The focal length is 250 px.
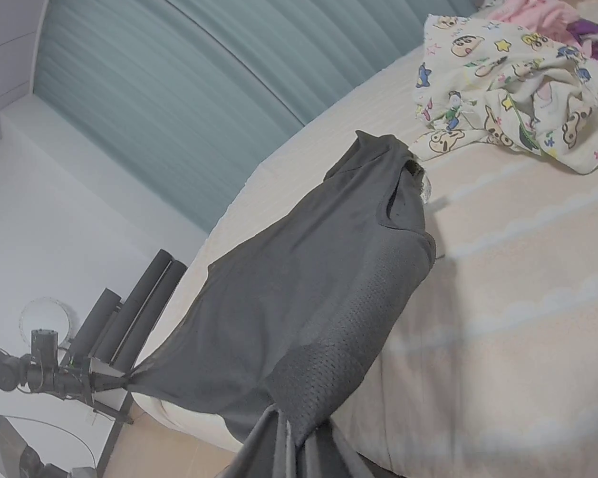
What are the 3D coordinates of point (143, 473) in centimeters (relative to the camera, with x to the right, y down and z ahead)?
(-97.1, 140.9, 92.2)

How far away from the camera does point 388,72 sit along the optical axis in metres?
0.93

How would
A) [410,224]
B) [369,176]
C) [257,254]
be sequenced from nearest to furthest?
[410,224]
[369,176]
[257,254]

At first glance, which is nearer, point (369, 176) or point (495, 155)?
point (495, 155)

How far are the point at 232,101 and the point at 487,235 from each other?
1921 mm

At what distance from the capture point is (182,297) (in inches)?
29.14

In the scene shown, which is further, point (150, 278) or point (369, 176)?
point (150, 278)

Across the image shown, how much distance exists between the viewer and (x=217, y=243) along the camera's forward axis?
88.6cm

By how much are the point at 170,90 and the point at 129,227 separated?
1.34 metres

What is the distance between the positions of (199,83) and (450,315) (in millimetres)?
2076

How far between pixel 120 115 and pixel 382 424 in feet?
8.91

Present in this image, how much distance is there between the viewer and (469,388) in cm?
12.0

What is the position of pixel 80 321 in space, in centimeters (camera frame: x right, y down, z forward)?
(-191.5, 65.6, 160.2)

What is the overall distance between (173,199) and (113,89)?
1232 mm

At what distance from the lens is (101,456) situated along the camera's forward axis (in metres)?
1.19

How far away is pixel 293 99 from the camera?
5.256 feet

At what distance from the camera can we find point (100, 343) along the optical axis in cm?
149.7

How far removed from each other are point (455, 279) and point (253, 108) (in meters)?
1.86

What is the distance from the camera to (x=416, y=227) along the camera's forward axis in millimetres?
215

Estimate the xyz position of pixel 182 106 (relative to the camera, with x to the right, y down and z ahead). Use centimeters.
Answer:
(-91.0, -108.3, 176.1)

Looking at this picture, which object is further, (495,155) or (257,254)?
(257,254)

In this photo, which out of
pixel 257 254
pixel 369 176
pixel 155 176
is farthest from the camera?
pixel 155 176

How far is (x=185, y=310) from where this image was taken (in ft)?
2.07
